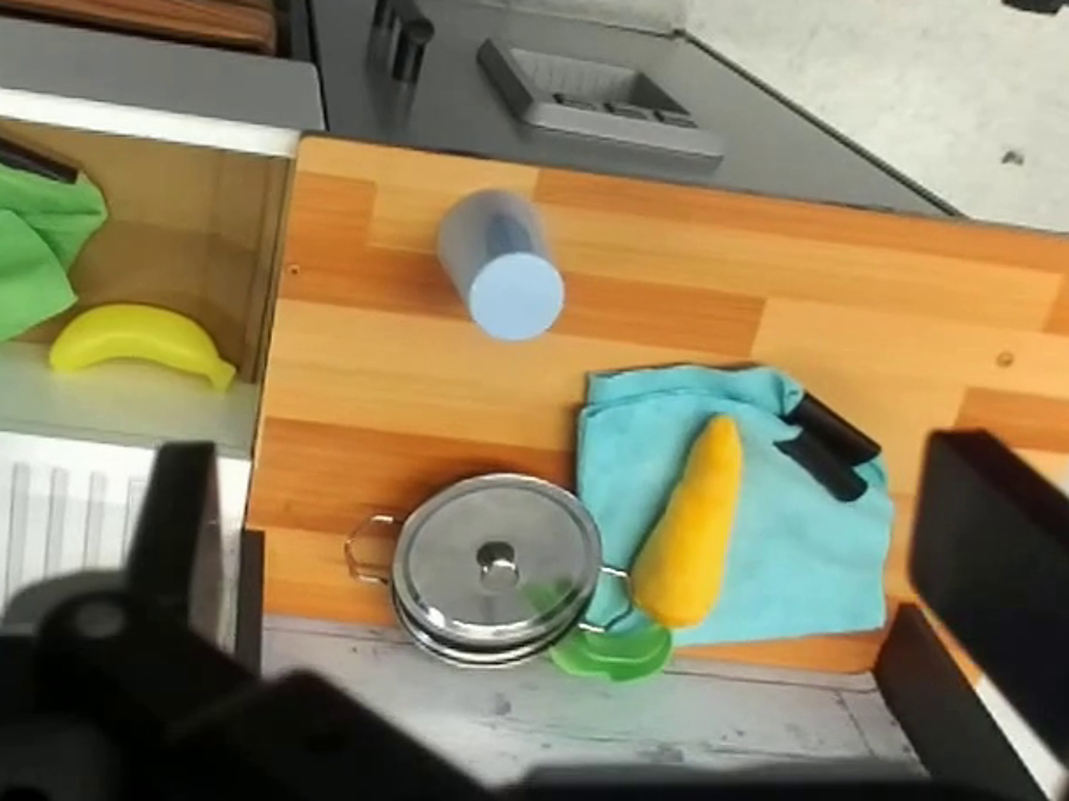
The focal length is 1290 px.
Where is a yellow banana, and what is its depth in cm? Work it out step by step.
Pixel: (135, 337)
Edges: (59, 334), (219, 353)
Size in pixels = √((219 − 59)² + (353 − 334)²) = 161 px
Physical size ≈ 8.3 cm
Distance = focal length × physical size ÷ size in pixels = 1290 × 8.3 ÷ 161 = 66.5 cm
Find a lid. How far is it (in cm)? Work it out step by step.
Pixel: (484, 535)
Edges: (389, 569), (600, 569)
Size in pixels = 600 − 389 = 211 px
Physical size ≈ 10.1 cm
Distance = focal length × physical size ÷ size in pixels = 1290 × 10.1 ÷ 211 = 61.7 cm
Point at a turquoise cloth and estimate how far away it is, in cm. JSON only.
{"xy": [785, 552], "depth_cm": 62.3}
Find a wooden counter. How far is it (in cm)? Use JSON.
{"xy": [863, 316], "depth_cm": 59.2}
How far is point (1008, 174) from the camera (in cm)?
118.9
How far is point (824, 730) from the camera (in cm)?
64.0
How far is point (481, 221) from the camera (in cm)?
54.9
